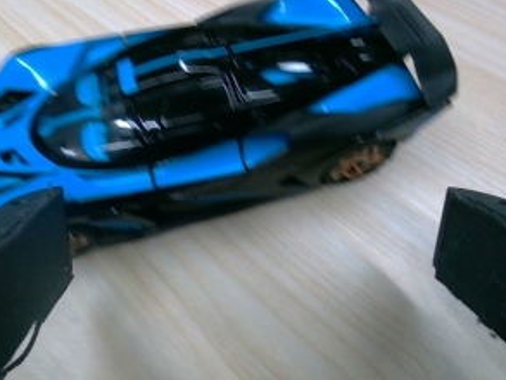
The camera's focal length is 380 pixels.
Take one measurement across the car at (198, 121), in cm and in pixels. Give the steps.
Actual size ≈ 5.6 cm
Edge pixels: (172, 28), (223, 211)
Size in pixels = √((223 - 172)² + (211 - 28)²) = 190 px
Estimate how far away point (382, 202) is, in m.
0.118
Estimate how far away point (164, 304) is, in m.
0.105
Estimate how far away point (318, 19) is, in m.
0.112
